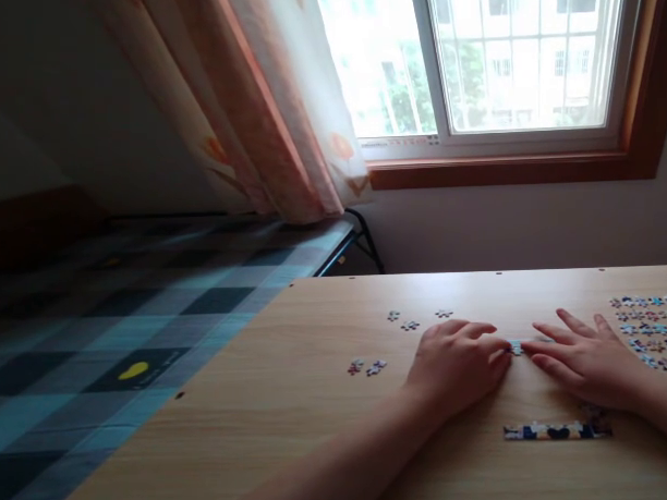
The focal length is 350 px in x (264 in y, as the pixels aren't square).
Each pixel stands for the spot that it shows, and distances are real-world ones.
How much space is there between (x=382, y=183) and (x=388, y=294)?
74.9 cm

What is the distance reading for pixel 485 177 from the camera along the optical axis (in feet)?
3.514

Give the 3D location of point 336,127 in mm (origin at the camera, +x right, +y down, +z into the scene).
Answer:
(16, -478, 1173)

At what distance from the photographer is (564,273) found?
0.485m

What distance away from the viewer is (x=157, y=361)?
2.537 feet

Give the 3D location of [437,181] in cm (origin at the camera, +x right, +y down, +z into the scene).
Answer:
(31.0, -30.0, 114.0)

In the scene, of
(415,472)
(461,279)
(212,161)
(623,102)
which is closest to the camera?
(415,472)

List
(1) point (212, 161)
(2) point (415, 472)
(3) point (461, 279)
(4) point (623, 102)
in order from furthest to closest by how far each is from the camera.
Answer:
(1) point (212, 161), (4) point (623, 102), (3) point (461, 279), (2) point (415, 472)

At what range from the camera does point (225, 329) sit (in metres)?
0.817

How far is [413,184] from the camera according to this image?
1174 mm

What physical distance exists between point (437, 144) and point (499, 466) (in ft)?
3.827

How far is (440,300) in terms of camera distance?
51.6 centimetres

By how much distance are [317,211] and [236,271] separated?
308 mm

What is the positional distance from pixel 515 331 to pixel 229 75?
983 mm

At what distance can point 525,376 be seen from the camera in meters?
0.330

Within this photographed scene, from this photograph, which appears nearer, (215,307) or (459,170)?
(215,307)

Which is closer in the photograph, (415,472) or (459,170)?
(415,472)

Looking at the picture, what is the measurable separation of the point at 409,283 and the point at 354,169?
2.449ft

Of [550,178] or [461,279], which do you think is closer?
[461,279]

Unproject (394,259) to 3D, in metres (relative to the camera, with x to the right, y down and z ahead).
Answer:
(0.202, 0.043, 1.327)

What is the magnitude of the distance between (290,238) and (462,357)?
953 millimetres

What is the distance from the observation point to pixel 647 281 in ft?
1.311

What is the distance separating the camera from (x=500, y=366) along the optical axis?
340mm
